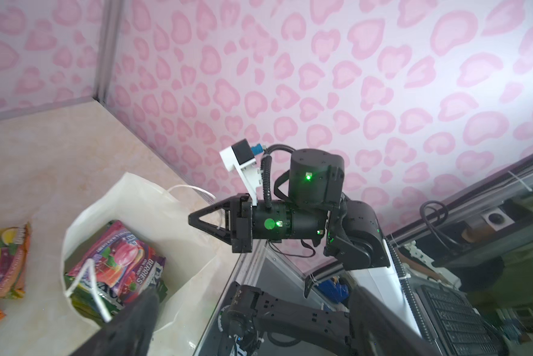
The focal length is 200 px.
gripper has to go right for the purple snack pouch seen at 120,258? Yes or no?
No.

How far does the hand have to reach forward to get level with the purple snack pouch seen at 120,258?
Approx. 211 mm.

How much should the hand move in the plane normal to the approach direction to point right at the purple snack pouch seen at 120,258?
Left: 234 mm, then down: 191 mm.

